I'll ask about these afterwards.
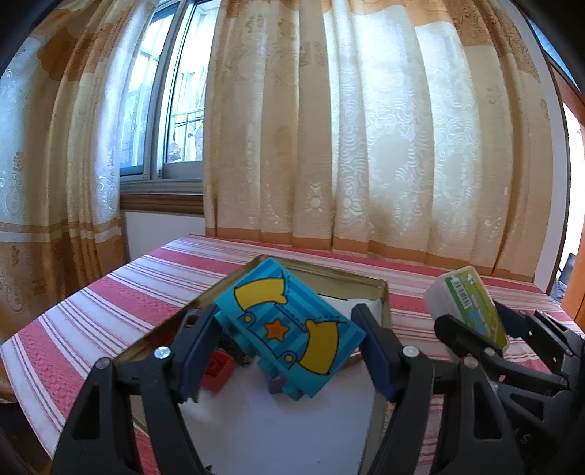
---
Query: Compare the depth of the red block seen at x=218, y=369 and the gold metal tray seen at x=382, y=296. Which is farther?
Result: The gold metal tray.
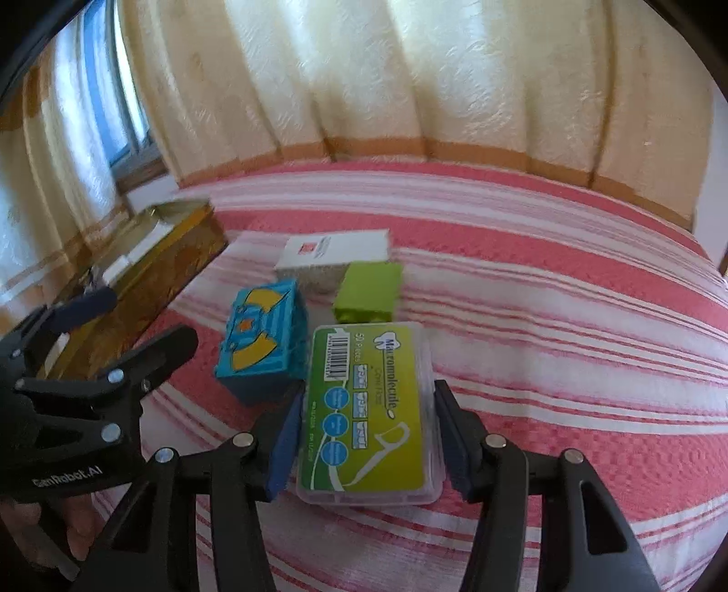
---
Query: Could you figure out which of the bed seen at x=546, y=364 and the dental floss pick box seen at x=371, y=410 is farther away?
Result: The bed.
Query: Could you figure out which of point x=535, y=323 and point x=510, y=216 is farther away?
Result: Point x=510, y=216.
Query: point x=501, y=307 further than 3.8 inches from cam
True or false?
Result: True.
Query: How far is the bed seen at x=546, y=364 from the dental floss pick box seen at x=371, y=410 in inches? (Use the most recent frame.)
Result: ~4.2 inches.
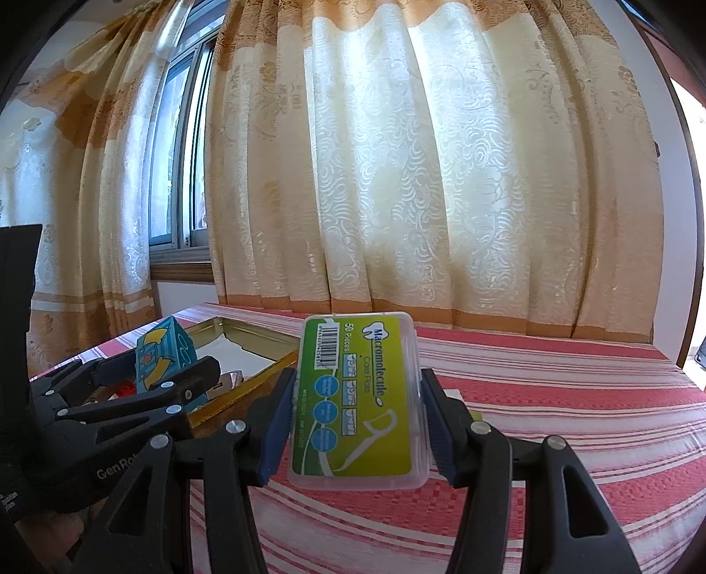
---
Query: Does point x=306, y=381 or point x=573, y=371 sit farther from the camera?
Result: Point x=573, y=371.
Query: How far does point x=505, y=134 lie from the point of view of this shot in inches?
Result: ~13.3 inches.
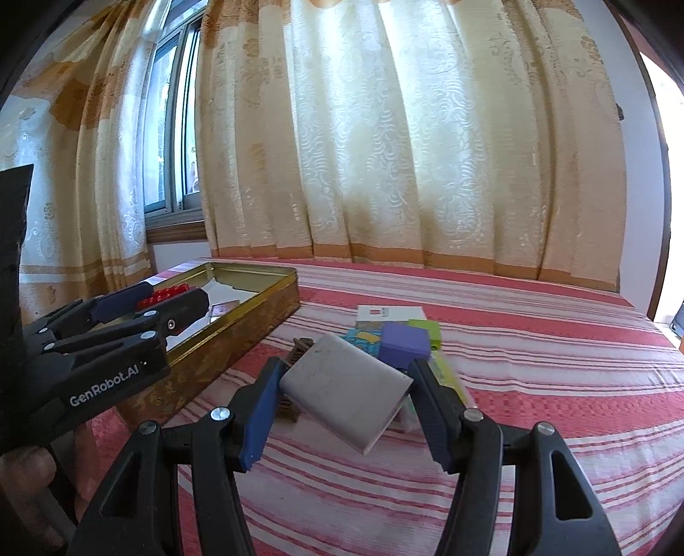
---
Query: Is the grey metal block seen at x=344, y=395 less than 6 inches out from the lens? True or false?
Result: True.
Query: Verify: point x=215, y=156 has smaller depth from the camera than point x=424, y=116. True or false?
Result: False.
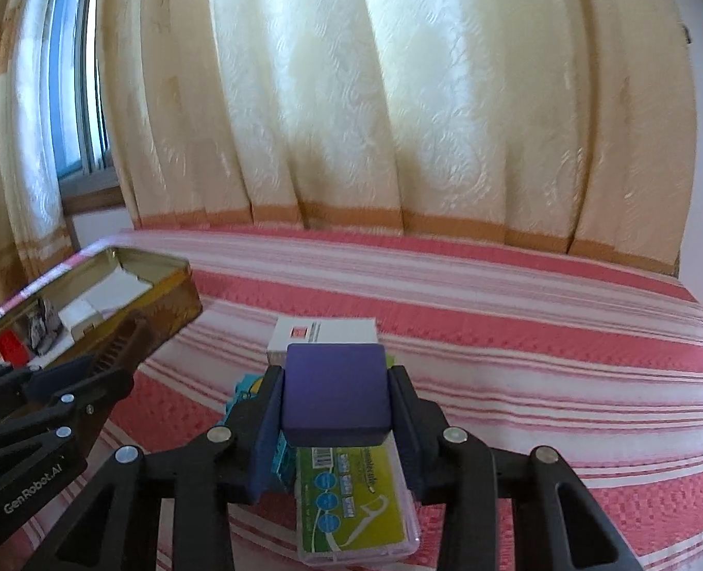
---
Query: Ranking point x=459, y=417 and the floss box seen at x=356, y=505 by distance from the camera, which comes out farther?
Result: Point x=459, y=417.
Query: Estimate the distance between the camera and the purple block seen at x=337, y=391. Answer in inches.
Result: ~4.1 inches.
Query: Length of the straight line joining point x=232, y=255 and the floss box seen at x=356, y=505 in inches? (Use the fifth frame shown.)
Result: ~14.5 inches.
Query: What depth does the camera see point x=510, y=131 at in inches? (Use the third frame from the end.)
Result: ~13.2 inches.
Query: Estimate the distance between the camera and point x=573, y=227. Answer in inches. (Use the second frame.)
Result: ~8.7 inches.
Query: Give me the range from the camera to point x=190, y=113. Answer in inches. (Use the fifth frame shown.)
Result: ~16.2 inches.
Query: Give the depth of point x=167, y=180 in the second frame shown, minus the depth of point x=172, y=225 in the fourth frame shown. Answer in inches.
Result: -8.2 inches.
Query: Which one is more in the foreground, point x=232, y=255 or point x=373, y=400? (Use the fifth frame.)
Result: Point x=373, y=400.
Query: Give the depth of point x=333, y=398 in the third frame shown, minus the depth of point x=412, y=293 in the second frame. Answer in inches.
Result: -3.2 inches.
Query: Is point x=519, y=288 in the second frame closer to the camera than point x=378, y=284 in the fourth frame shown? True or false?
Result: True.
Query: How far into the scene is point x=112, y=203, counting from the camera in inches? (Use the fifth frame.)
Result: ~24.9 inches.
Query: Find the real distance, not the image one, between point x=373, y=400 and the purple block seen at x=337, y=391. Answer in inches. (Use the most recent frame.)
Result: ~0.5 inches.
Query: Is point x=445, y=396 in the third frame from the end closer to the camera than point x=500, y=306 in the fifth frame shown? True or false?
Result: True.
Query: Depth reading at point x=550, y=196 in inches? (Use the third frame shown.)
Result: ~14.2 inches.
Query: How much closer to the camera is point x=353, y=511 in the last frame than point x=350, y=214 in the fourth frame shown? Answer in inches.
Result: 17.4 inches.
